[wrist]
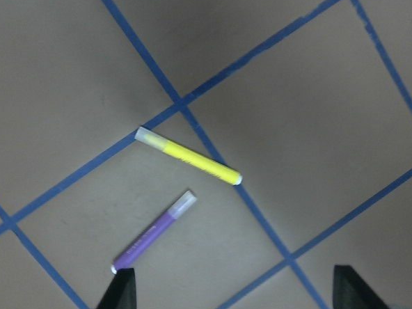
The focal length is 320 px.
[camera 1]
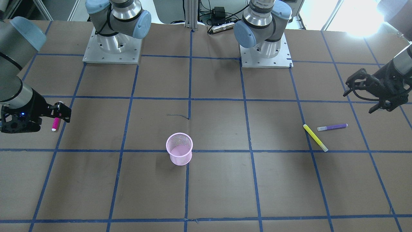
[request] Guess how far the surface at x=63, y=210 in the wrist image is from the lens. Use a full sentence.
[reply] As far as I can tell, the surface at x=63, y=210 in the wrist image is 36.7 centimetres from the camera.
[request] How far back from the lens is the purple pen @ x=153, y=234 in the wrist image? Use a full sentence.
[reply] The range from the camera to the purple pen @ x=153, y=234 in the wrist image is 37.9 centimetres.
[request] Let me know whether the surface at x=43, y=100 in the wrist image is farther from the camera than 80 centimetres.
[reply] nope
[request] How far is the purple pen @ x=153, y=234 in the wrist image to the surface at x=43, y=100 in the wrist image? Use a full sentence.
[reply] The surface at x=43, y=100 in the wrist image lies at a distance from the purple pen @ x=153, y=234 in the wrist image of about 19.3 centimetres.
